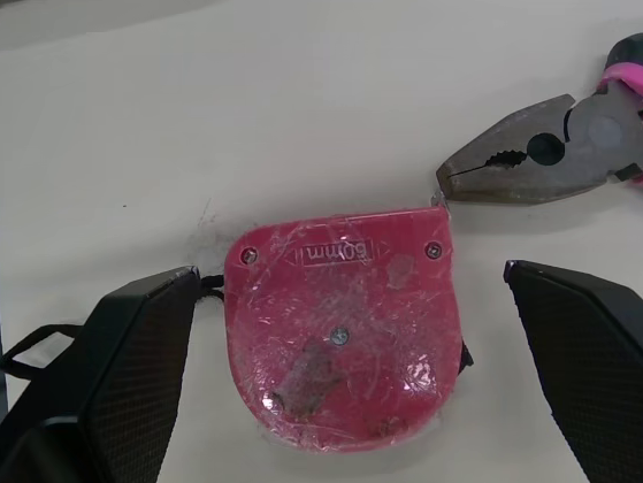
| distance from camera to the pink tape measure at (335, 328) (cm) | 10 |
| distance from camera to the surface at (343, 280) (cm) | 11 |
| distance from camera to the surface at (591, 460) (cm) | 8 |
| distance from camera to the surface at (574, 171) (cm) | 12 |
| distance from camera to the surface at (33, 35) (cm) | 14 |
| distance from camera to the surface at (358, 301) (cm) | 10 |
